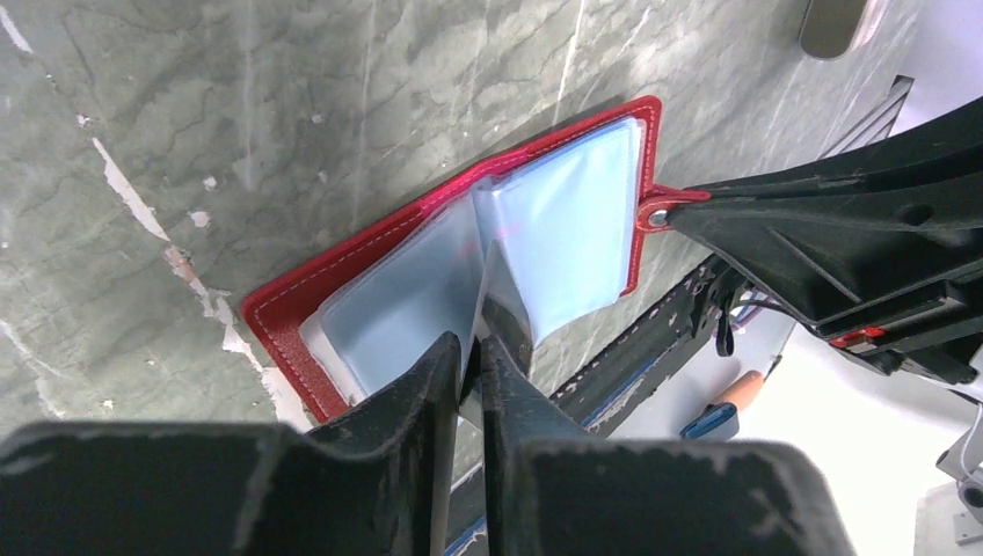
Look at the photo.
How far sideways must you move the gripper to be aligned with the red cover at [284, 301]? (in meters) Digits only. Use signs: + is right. -0.052
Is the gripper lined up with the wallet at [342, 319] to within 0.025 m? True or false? False.
